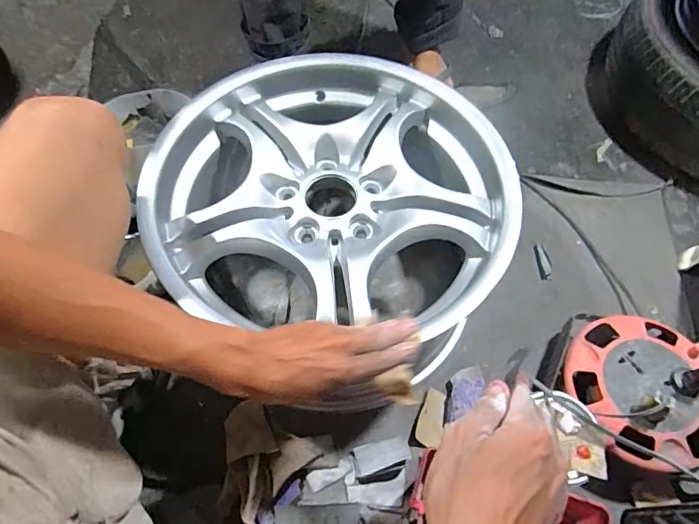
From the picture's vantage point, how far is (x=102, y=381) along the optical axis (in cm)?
49.4

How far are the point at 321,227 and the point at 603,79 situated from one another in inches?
28.17

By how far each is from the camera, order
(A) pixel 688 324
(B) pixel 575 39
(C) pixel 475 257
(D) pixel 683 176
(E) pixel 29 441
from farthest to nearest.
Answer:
(B) pixel 575 39 > (D) pixel 683 176 > (A) pixel 688 324 > (C) pixel 475 257 > (E) pixel 29 441

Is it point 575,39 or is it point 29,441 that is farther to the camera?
point 575,39

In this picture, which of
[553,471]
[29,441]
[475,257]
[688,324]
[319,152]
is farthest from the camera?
[688,324]

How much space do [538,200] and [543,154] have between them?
104 mm

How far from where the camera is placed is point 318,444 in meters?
0.650

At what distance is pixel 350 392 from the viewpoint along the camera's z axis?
0.649 metres

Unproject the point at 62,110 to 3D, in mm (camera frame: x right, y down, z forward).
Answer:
(-252, -133, 426)

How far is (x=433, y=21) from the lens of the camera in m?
0.898

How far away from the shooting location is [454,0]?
86.4cm

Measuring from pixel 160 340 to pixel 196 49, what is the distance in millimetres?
880

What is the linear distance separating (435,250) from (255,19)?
0.490 metres

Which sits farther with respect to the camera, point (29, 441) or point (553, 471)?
point (29, 441)

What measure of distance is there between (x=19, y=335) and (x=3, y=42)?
1023mm

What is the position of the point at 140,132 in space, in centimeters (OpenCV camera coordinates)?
(-33.7, -20.8, 77.9)

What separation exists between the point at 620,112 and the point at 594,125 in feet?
0.161

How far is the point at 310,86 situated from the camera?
0.703m

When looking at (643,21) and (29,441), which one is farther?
(643,21)

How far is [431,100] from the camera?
0.683 metres

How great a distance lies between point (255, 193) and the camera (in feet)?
1.951

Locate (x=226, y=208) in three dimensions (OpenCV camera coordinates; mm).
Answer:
(-146, -64, 577)

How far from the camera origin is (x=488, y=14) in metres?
1.094
